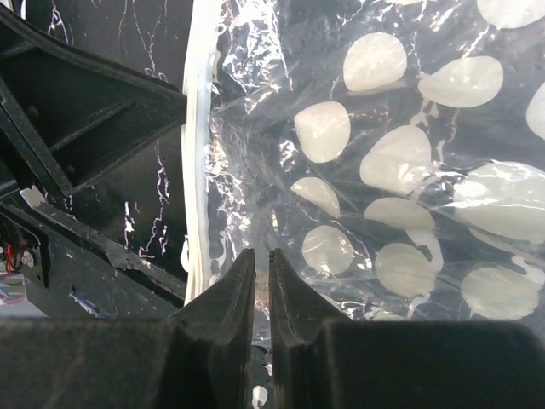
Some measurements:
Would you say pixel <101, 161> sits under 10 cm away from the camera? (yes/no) No.
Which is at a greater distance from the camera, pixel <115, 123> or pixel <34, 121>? Pixel <115, 123> is farther.
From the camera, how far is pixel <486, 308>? Approximately 17 cm.
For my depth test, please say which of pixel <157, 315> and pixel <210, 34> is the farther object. Pixel <157, 315> is the more distant one.
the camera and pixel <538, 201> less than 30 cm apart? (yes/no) Yes.
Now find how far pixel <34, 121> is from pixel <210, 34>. That's roughly 11 cm.
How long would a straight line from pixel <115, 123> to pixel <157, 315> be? Around 20 cm, point to point.
